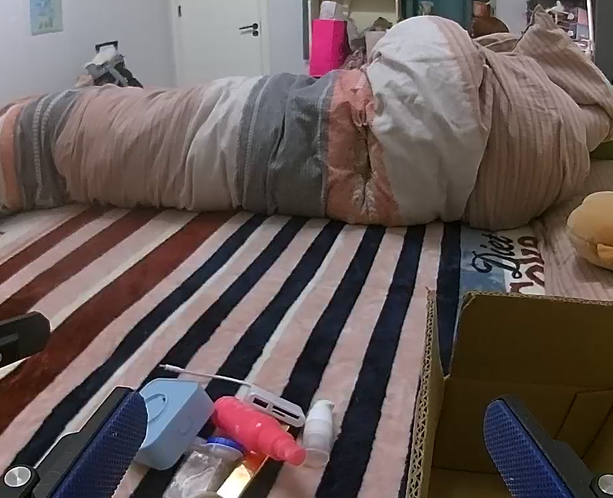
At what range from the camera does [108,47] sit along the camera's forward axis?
7.336 feet

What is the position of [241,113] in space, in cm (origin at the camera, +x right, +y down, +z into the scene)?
(-11.1, -23.2, 65.3)

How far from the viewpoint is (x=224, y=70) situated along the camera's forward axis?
317.1 cm

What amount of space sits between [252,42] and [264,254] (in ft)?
9.68

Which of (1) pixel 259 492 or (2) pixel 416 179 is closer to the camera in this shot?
(1) pixel 259 492

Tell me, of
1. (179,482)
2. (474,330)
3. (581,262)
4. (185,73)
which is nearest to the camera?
(474,330)

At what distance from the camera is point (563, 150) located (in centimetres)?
50.5

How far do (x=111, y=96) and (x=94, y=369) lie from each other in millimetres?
585

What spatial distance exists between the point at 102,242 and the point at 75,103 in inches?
12.71

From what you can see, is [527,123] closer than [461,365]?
No

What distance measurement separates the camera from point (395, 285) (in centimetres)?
52.9

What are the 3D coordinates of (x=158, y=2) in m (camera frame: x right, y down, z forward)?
(-1.282, -2.169, 2.855)

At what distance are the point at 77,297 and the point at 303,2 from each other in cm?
294.0

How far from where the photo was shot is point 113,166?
0.69 metres

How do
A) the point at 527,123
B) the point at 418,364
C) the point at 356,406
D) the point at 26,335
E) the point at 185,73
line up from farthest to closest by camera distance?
the point at 185,73 → the point at 527,123 → the point at 418,364 → the point at 356,406 → the point at 26,335

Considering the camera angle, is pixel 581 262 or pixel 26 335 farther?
pixel 581 262

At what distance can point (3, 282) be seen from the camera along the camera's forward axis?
1.757ft

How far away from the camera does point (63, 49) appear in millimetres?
2131

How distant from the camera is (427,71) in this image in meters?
0.53

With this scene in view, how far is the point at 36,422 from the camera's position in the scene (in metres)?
0.31

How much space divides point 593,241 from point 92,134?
83.7cm

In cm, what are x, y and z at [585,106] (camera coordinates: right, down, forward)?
(46.7, -25.2, 52.6)

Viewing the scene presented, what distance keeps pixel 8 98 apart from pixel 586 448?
110.58 inches
